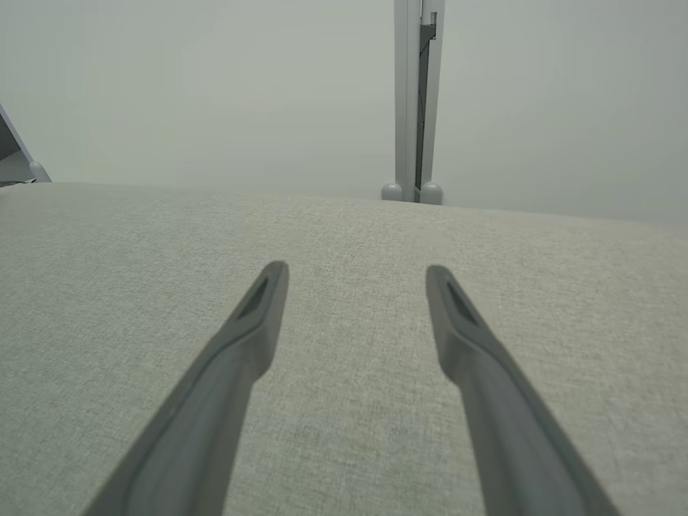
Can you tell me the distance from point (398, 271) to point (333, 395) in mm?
102

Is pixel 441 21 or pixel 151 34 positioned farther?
pixel 151 34

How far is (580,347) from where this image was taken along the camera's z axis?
183 mm

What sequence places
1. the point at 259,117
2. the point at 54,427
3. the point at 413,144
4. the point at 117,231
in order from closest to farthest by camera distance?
1. the point at 54,427
2. the point at 117,231
3. the point at 413,144
4. the point at 259,117

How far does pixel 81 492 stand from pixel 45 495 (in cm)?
1.7

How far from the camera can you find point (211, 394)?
0.217 ft

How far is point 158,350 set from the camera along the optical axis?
203 millimetres

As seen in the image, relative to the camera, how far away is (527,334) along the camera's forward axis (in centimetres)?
19.3

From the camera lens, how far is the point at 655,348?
0.588 feet

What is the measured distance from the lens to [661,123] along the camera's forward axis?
45.0 cm

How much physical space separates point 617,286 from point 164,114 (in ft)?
2.539

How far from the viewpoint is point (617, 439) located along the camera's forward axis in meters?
0.145

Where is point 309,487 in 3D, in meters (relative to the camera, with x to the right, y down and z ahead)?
(-0.014, 0.094, 0.142)

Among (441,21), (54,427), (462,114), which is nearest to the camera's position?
(54,427)

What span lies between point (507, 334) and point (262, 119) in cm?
57.8

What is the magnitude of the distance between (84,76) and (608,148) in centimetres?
95.5

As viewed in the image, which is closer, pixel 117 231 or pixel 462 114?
pixel 117 231

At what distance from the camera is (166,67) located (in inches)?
24.78

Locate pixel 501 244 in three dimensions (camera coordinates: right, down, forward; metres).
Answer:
(0.123, -0.011, 0.269)

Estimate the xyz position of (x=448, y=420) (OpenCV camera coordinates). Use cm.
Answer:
(4.8, 7.4, 15.8)

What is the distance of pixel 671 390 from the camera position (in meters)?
0.160

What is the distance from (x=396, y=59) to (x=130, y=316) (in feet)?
1.576

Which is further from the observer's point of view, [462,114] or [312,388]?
[462,114]
